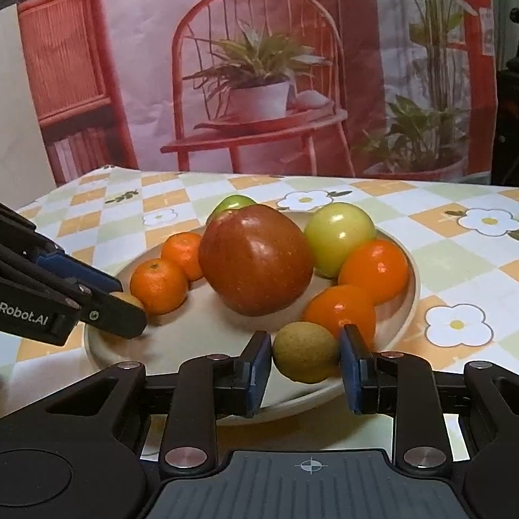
### What distance separates the cream plate from the camera (mm)?
234 mm

### Ignore everything else; how wide is the apple at (254,254) (mm)?
60 mm

